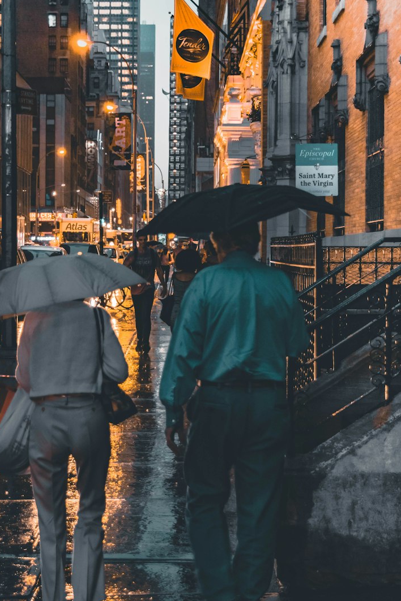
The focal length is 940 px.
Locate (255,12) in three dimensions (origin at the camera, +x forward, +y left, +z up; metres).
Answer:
(30.57, -1.81, 9.52)

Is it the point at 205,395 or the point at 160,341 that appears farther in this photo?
the point at 160,341

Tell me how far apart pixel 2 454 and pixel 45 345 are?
61 cm

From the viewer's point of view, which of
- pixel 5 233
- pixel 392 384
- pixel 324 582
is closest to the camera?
pixel 324 582

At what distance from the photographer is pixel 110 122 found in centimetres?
5471

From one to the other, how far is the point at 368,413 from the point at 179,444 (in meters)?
3.83

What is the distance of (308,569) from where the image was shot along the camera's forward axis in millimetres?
5643

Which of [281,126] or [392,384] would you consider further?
[281,126]

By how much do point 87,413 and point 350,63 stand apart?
13.2 meters

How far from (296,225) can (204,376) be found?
802 inches

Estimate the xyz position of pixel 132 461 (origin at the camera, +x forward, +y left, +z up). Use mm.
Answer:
(8684, 623, -1476)

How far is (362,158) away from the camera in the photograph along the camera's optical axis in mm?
15821

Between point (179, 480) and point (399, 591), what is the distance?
285 centimetres

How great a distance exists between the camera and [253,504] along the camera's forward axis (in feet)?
15.6

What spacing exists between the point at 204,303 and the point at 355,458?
5.16 feet

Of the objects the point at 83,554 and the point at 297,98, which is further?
the point at 297,98

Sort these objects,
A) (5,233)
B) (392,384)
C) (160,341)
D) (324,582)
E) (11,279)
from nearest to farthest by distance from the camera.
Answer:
1. (11,279)
2. (324,582)
3. (392,384)
4. (5,233)
5. (160,341)

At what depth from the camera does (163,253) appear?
30255 millimetres

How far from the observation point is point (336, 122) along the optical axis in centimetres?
1791

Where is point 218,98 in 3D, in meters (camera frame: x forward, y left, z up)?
(62.75, -1.21, 13.68)

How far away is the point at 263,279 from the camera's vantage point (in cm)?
481

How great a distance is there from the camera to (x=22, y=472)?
5131 millimetres

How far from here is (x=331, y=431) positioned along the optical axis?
812cm
